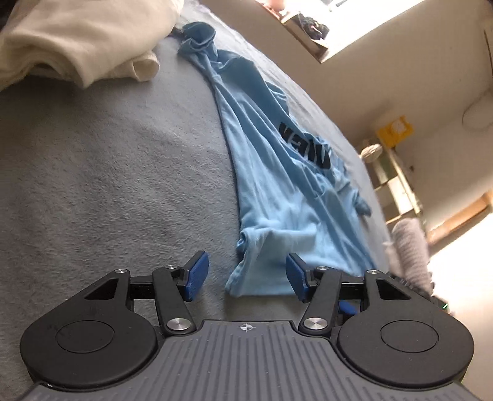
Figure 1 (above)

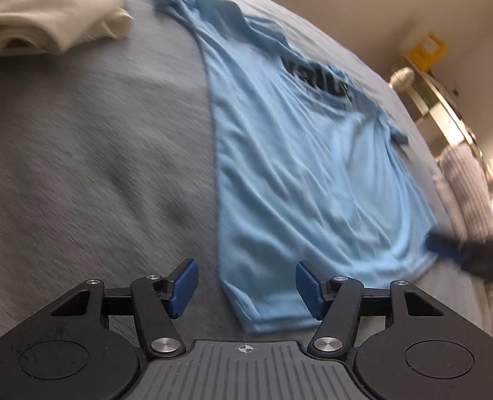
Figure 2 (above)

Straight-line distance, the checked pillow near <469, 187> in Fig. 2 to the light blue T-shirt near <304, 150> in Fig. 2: 509 mm.
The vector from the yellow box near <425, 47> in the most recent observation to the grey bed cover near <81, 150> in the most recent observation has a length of 1817 mm.
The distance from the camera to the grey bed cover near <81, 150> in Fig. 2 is 144 mm.
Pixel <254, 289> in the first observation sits 175 mm from the camera.
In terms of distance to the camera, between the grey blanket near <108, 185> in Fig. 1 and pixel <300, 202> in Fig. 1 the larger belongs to pixel <300, 202> in Fig. 1.
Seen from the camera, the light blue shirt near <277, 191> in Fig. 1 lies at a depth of 271 mm.
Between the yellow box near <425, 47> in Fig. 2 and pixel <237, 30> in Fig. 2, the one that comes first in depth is pixel <237, 30> in Fig. 2.
